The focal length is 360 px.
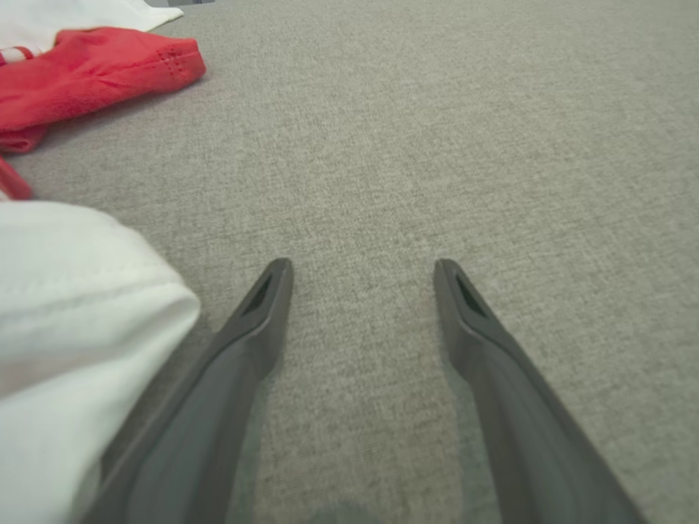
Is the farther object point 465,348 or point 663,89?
point 663,89

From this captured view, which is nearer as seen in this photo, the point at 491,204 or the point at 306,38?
the point at 491,204

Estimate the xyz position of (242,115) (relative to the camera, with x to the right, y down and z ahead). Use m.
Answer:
(-0.042, -0.058, 0.139)

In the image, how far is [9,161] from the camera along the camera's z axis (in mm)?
128

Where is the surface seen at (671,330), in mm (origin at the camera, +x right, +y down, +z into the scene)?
(88, 19, 94)

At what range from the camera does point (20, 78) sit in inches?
4.97

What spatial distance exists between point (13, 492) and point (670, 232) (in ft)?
0.585

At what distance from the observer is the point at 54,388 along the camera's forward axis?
0.066 meters

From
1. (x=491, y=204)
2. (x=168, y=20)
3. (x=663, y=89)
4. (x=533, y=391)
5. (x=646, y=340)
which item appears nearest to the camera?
(x=533, y=391)

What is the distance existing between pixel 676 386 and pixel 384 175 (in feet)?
0.326

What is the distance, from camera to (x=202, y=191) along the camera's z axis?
0.117 m

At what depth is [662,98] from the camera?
0.149m

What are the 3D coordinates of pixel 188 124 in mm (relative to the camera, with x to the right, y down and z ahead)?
(-63, -54, 137)

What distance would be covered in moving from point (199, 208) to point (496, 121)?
0.114 m

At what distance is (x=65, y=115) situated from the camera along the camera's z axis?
0.419 feet

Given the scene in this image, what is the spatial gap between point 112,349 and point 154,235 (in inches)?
1.92

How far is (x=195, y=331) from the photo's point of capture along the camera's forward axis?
3.65 inches

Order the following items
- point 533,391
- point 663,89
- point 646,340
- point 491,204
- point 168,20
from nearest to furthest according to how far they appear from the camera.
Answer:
point 533,391 < point 646,340 < point 491,204 < point 663,89 < point 168,20

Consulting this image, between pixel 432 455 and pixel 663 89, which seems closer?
pixel 432 455

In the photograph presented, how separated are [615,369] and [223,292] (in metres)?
0.104

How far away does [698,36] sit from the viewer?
193 millimetres

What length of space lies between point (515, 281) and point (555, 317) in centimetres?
1.4

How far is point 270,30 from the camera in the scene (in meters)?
0.188
